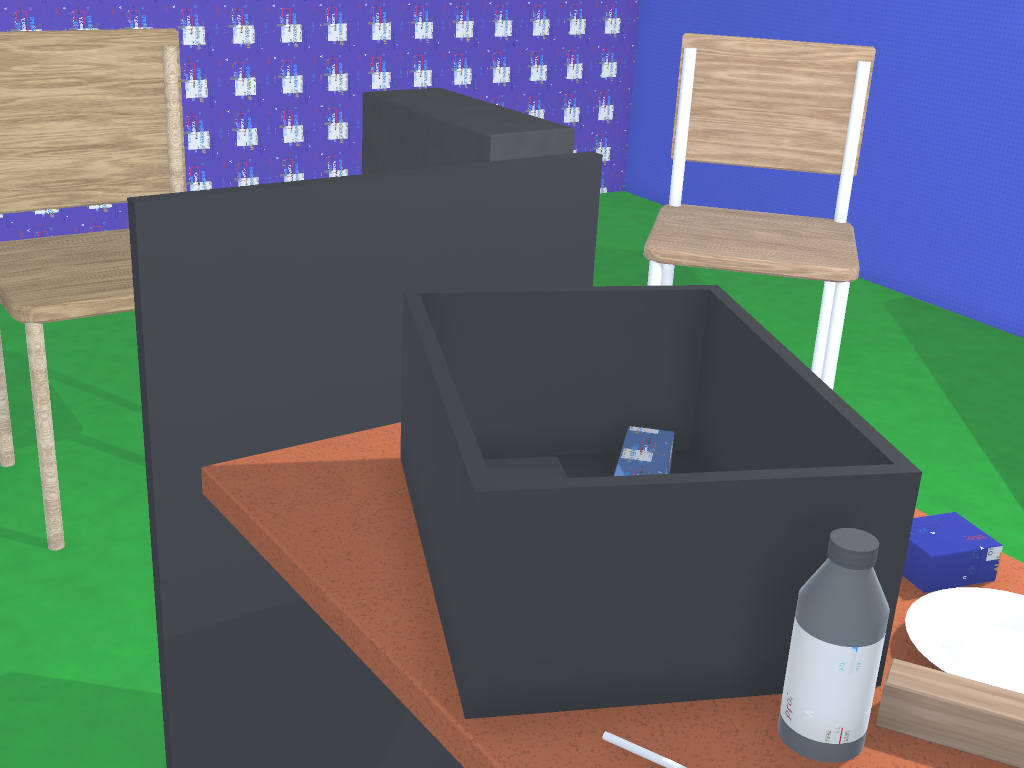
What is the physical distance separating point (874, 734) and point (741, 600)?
12.7cm

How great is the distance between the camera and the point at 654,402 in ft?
3.959

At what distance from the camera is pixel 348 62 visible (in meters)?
4.184

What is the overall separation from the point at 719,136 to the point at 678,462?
179.2 centimetres

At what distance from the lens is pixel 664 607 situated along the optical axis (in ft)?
2.712

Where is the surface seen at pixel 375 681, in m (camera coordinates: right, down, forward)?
(-0.167, 0.363, 1.523)

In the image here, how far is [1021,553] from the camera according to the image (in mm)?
2400

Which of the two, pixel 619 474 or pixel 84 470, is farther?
pixel 84 470

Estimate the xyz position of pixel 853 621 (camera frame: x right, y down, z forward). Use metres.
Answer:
(0.211, 0.147, 0.769)

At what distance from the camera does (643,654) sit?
83.8cm

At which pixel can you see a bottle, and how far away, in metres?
(835, 652), 0.777 metres

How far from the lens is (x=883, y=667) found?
88.2cm

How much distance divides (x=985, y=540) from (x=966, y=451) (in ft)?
6.280

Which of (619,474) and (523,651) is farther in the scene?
(619,474)

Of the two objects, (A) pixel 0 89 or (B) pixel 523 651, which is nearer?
(B) pixel 523 651

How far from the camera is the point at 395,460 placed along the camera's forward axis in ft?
3.895

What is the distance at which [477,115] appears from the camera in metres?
2.644

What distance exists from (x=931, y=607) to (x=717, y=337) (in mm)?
318
